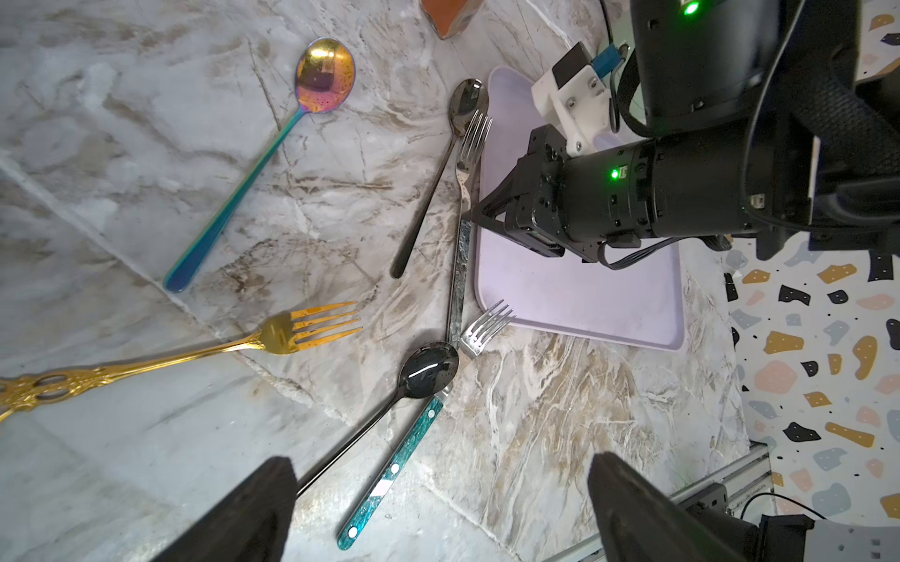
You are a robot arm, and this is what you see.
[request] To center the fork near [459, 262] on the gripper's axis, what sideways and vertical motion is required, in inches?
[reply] right 0.6, then down 0.9
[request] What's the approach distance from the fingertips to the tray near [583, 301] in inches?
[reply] 10.8
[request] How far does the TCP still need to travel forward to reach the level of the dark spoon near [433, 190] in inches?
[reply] 9.4
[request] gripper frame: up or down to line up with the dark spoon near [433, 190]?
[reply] up
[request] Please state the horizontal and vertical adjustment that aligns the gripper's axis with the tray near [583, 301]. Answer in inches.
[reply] right 6.7, then down 3.7
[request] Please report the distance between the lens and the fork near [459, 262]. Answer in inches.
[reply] 11.7
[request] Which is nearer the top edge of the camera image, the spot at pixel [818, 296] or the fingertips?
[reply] the spot at pixel [818, 296]
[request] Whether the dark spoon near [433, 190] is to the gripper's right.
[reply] no
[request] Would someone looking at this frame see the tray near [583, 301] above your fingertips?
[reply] yes
